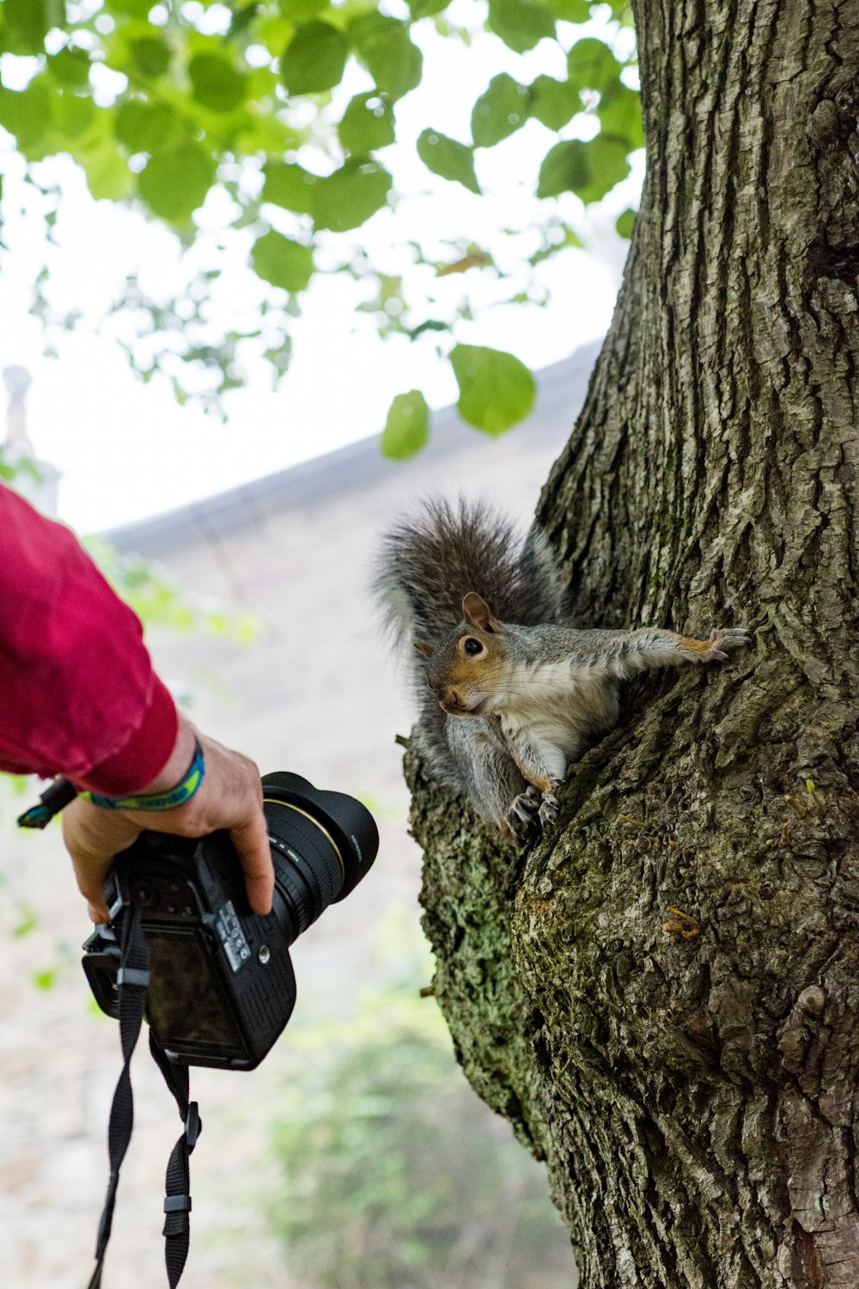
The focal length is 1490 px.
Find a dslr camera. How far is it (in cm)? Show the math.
Pixel: (222, 930)
Edges: (147, 1017), (343, 793)
Size in the image = √((343 - 147)² + (1017 - 793)²) = 298 px
Actual size ≈ 16.3 cm
Depth = focal length · actual size / size in the image = 1490 · 16.3 / 298 = 81.5 cm
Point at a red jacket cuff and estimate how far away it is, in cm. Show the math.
Pixel: (139, 750)
Edges: (105, 796), (174, 703)
Size in the image = √((174 - 105)² + (796 - 703)²) = 116 px
Actual size ≈ 5.7 cm
Depth = focal length · actual size / size in the image = 1490 · 5.7 / 116 = 73.2 cm
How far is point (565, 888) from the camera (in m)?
0.842
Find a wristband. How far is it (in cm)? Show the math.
Pixel: (157, 798)
Edges: (85, 801), (205, 772)
Size in the image = √((205 - 85)² + (801 - 772)²) = 123 px
Actual size ≈ 6.2 cm
Depth = focal length · actual size / size in the image = 1490 · 6.2 / 123 = 75.1 cm
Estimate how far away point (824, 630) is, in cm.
86.5
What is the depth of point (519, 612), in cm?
121.8
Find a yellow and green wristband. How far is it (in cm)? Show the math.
Pixel: (103, 802)
Edges: (18, 817), (203, 780)
Size in the image = √((203 - 18)² + (817 - 780)²) = 189 px
Actual size ≈ 9.5 cm
Depth = focal length · actual size / size in the image = 1490 · 9.5 / 189 = 74.9 cm
